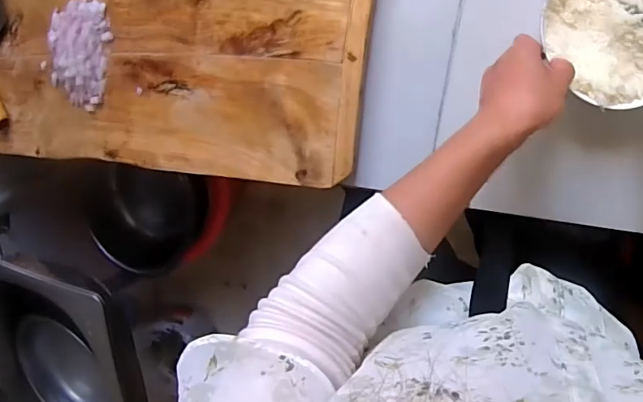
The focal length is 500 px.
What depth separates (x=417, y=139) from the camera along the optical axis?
52.6 centimetres

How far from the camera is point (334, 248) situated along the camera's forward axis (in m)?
0.345

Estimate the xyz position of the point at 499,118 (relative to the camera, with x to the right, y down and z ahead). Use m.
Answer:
(0.127, -0.061, 0.344)

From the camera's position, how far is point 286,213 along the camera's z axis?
54.18 inches

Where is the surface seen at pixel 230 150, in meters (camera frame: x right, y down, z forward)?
(-0.100, -0.053, 0.535)

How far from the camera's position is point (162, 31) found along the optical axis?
51.4cm

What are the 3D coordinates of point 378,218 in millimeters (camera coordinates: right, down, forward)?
(39, 12, 344)

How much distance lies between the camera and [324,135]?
1.664 feet

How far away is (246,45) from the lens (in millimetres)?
498

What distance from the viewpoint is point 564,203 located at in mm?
493

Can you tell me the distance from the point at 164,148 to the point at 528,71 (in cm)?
39.7

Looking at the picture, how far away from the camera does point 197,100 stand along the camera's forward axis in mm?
530

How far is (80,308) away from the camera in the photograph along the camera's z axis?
620mm
